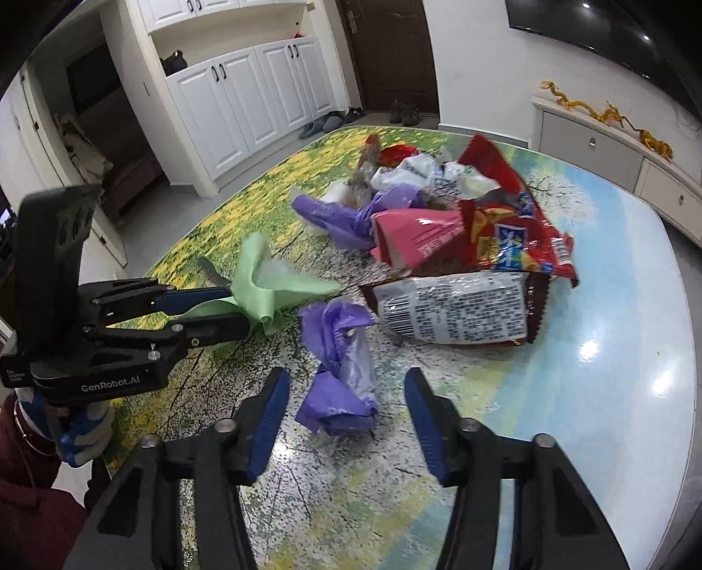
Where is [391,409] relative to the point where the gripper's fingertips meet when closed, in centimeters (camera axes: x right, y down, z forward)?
(2.2, 1.8, 0.4)

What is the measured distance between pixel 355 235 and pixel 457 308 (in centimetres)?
9.3

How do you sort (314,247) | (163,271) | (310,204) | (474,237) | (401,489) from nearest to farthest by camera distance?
(401,489) → (474,237) → (310,204) → (314,247) → (163,271)

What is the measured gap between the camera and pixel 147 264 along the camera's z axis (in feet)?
4.155

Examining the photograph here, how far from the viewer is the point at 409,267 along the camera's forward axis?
14.9 cm

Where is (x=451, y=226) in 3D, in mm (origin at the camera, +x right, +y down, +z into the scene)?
(66, -50, 155)

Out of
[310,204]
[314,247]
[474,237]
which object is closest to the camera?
[474,237]

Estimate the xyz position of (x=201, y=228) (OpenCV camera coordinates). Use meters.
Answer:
(-0.193, -0.102, 0.312)

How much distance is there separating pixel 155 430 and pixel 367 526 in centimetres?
16.1

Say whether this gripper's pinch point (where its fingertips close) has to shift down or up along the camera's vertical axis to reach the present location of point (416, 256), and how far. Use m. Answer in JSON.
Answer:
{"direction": "up", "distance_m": 0.065}

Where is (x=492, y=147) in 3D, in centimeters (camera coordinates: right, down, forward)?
(7.4, -8.1, 10.6)

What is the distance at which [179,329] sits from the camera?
12.4cm

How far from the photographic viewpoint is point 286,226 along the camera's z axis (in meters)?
0.258

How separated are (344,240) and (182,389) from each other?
163 millimetres

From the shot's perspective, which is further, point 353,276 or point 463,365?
point 353,276

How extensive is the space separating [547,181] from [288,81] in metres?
2.186

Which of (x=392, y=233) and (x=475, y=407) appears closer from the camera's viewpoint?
(x=475, y=407)

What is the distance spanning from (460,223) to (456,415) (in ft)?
0.409

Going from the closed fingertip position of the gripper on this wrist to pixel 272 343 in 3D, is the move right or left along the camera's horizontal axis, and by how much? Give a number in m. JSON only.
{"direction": "left", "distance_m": 0.051}

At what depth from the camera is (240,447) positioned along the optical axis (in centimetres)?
6.6

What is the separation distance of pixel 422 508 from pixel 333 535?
0.149ft

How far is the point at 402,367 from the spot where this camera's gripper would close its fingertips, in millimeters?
35

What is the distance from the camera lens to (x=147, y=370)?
0.096m

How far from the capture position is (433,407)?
0.274 ft

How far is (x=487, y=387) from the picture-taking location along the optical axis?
5.00 inches

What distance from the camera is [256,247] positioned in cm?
17.1

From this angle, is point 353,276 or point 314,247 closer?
point 353,276
